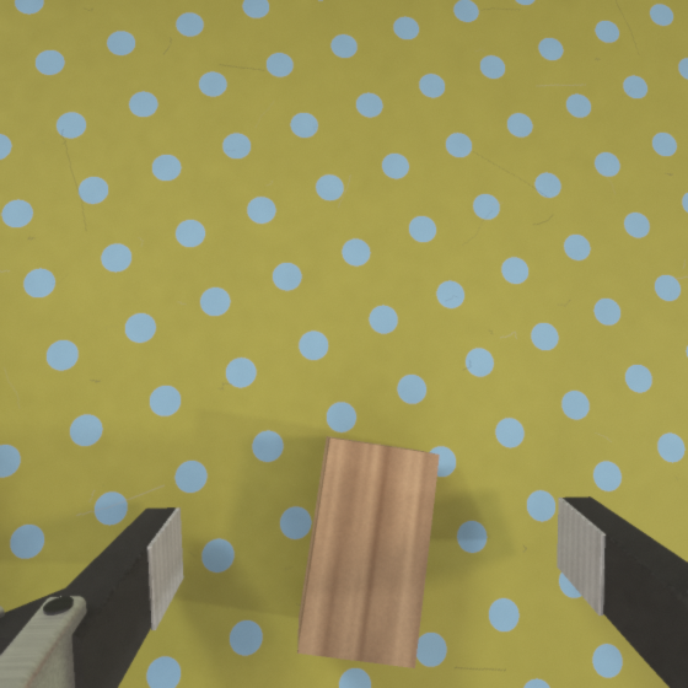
**How far is the point at [254, 580] from the block located at [367, 553]?**
3.9 cm

**From the camera, how far is the block located at [367, 553]?**
12.3 cm

**What distance is the point at [149, 281] from the camera at?**
15.2 cm

**how far between the point at [237, 500] and the point at [589, 44]**
19.8 cm

**Is the point at [589, 44] at a shallower depth than the point at [86, 408]?**
No

